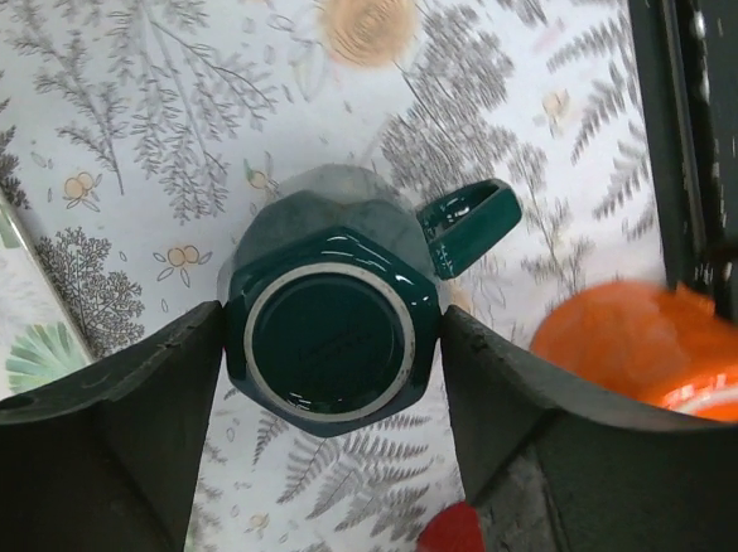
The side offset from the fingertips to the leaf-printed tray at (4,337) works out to 17.6 centimetres to the left.
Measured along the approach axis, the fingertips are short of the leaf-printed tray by 5.2 centimetres.
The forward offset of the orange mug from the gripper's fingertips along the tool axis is 1.2 centimetres.
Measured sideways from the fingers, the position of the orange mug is 12.2 centimetres to the right.
